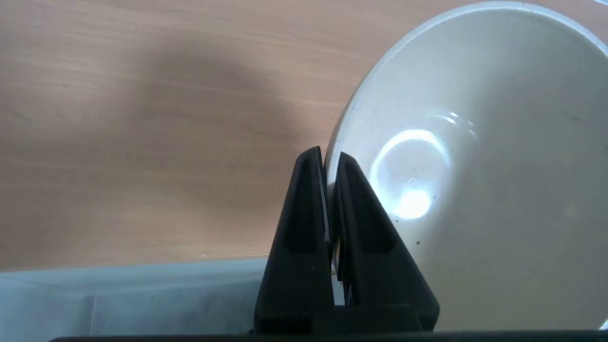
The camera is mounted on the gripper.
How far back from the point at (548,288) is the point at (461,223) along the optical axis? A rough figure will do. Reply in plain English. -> The range offset of the point at (461,223) beyond the point at (548,288) is 33 mm.
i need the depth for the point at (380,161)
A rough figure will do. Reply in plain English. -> The z-distance from the camera to the point at (380,161) is 161 mm.
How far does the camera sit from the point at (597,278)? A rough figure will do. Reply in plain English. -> Looking through the camera, the point at (597,278) is about 130 mm away.
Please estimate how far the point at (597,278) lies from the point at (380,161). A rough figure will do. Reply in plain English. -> distance from the point at (597,278) to the point at (380,161) is roughly 104 mm
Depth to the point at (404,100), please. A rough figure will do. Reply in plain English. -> From the look of it, the point at (404,100) is 146 mm from the camera.
